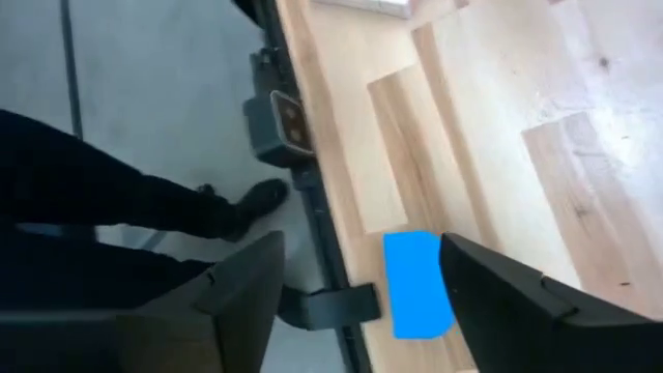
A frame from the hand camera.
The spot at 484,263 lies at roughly 8.1 centimeters from the camera.
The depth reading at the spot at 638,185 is 19.4 centimeters.
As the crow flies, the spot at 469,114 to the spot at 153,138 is 162.2 centimeters.
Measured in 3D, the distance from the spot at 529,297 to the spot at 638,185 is 19.2 centimeters.
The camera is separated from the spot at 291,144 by 23.3 centimeters.
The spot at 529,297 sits 6.5 centimeters from the camera.
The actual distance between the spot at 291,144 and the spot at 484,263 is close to 17.2 centimeters.
